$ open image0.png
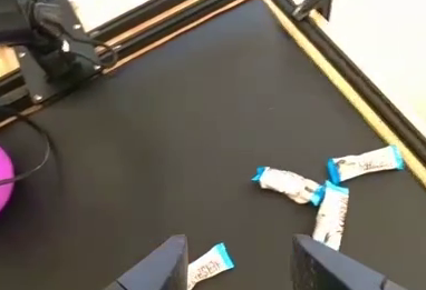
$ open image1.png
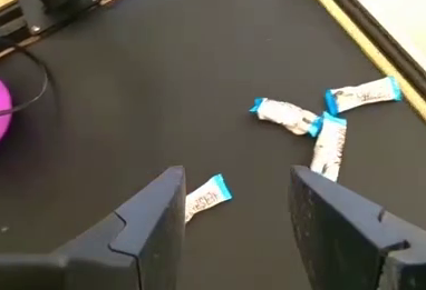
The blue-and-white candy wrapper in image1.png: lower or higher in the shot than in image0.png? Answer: Higher.
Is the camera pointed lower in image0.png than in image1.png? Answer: No.
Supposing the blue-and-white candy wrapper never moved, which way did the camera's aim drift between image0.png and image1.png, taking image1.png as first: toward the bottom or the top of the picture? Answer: The top.
